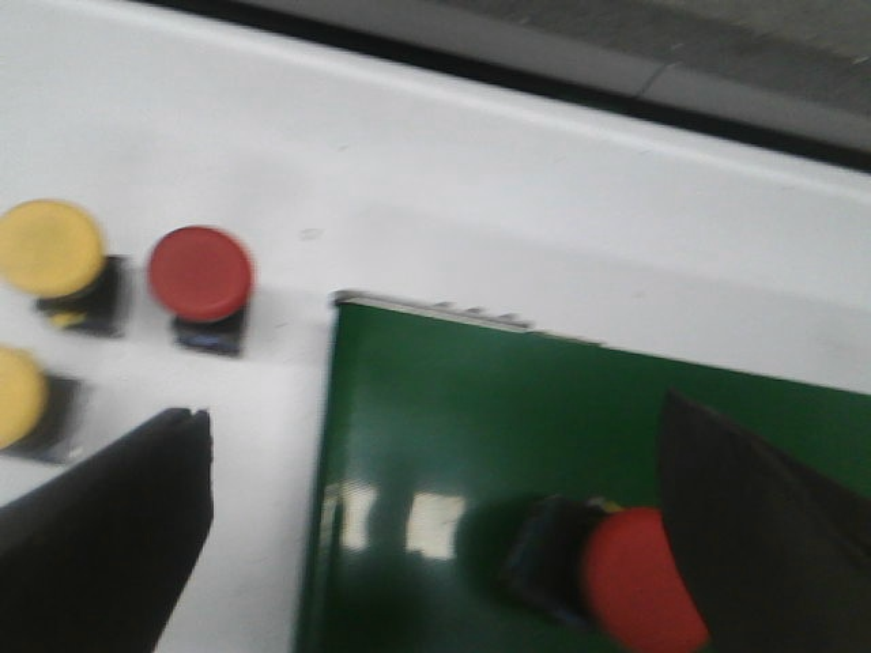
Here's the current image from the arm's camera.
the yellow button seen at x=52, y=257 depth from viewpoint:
24.2 cm
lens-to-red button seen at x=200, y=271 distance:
25.0 cm
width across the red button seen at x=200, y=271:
3.6 cm
